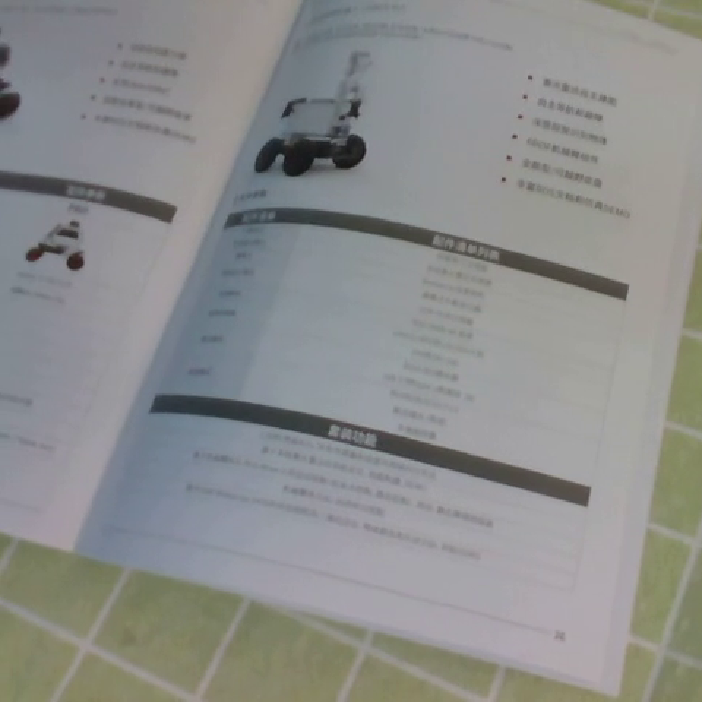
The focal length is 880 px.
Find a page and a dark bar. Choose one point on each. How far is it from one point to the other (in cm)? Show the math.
Page: at (130, 95), depth ≈ 42.9 cm
Dark bar: at (263, 416), depth ≈ 34.5 cm
Difference across the image ≈ 17.1 cm
Depth difference = 42.9 − 34.5 = 8.4 cm
Total distance = √(difference across the image² + depth difference²) = √(17.1² + 8.4²) = 19.1 cm
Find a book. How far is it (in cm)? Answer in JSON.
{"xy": [344, 259], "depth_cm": 36.9}
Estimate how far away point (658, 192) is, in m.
0.390
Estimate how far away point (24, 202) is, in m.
0.409
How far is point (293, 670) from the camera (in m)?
0.319
